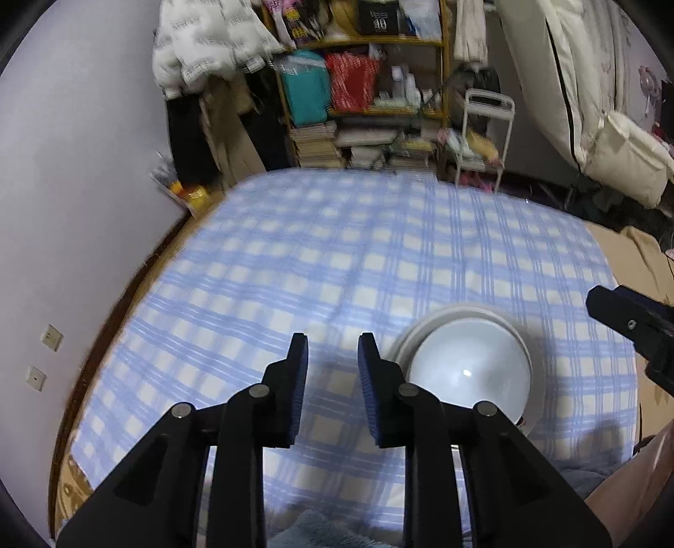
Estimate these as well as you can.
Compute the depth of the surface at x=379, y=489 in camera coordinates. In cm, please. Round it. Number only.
19
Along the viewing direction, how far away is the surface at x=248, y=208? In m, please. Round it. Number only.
0.51
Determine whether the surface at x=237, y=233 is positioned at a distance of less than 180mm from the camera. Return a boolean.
false
